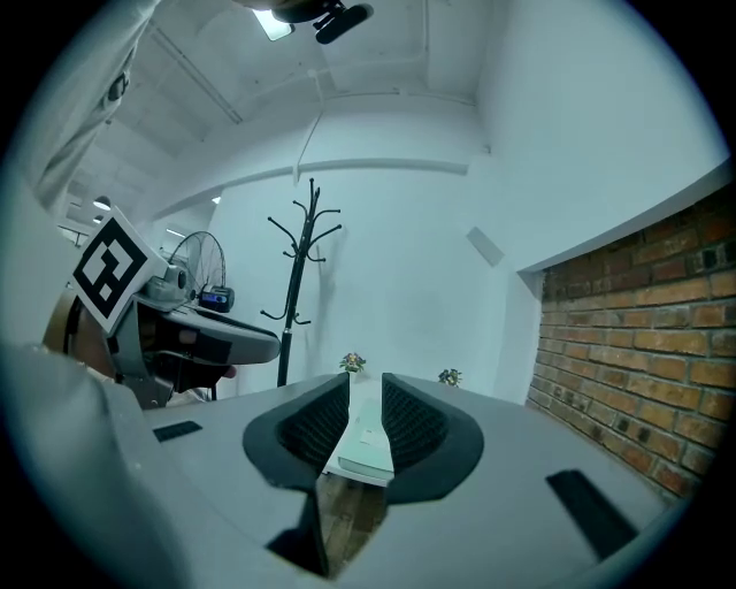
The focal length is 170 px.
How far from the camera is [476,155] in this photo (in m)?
0.819

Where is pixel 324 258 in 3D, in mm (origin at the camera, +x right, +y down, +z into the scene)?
(-249, -185, 993)

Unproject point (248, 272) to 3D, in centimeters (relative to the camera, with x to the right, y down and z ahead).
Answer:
(-89.7, -13.4, 116.4)

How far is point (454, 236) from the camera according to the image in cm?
93.1

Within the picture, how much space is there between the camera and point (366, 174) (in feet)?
3.621

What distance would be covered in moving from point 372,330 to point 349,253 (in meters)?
0.475

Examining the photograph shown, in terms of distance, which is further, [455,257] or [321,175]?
[321,175]

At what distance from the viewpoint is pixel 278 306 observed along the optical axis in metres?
1.071

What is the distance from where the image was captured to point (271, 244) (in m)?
1.157

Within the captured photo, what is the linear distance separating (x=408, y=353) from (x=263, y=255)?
118.0 centimetres

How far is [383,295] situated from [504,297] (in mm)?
622

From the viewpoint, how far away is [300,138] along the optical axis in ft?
4.027

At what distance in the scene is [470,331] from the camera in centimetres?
84.0

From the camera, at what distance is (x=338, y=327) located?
978mm

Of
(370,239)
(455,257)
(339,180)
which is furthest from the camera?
(339,180)

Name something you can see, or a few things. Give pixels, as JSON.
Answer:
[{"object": "folder", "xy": [361, 454]}]

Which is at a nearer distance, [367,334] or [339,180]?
[367,334]

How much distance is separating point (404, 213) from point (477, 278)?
582 mm
